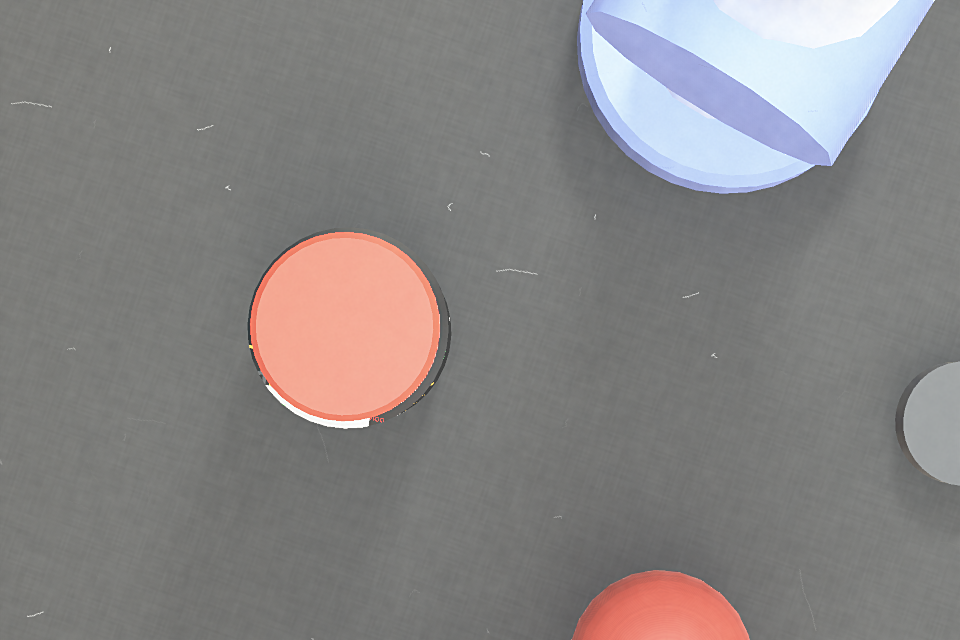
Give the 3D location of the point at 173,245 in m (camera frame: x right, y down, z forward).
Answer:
(-0.112, -0.027, 0.862)

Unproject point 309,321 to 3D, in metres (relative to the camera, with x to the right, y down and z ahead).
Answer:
(-0.055, 0.000, 0.762)

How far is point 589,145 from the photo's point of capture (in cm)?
86.3

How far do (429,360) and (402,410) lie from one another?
2.7 cm

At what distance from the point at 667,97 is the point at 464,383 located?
128 millimetres

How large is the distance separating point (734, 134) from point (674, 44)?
187 millimetres

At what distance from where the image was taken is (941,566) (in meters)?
0.859

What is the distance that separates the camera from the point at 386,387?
2.497 feet

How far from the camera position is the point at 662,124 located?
0.828 meters

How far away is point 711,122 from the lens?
828mm

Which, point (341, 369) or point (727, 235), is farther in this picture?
point (727, 235)

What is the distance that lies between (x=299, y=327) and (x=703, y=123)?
16.8cm

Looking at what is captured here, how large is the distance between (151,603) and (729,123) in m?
0.292

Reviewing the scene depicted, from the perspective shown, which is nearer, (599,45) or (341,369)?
(341,369)

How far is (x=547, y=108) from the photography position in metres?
0.863

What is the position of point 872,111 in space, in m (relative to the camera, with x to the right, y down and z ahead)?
(0.144, -0.076, 0.863)

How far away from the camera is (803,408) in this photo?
33.87 inches

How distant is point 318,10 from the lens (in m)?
0.864

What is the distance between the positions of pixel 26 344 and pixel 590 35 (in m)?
0.234

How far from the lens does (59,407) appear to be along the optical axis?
0.861 m
